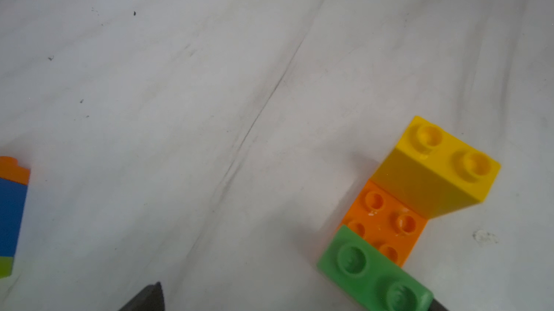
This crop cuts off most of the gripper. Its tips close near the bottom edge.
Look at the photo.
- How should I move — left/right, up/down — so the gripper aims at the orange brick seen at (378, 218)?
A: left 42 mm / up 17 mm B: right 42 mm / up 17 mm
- B
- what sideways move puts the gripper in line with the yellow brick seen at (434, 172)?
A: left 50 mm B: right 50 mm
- B
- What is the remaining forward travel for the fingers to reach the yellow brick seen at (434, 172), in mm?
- 9 mm
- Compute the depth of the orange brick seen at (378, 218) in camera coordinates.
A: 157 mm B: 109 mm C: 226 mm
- B
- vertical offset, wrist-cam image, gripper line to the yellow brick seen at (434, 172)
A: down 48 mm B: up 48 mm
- B
